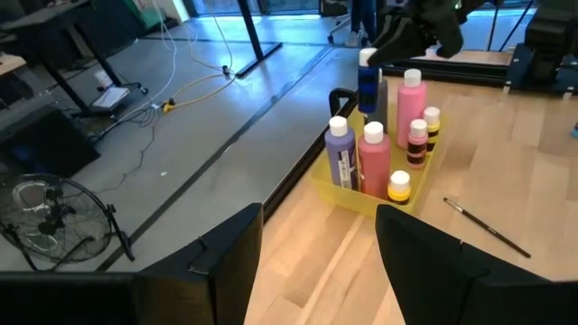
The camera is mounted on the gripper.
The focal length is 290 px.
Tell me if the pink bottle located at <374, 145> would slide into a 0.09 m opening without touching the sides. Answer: Yes.
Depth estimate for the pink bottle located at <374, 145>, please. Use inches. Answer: 17 in.
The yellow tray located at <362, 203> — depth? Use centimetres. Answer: 49 cm.
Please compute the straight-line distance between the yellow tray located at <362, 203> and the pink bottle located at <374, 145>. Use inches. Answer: 4 in.
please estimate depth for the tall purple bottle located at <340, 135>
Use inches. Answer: 18 in.
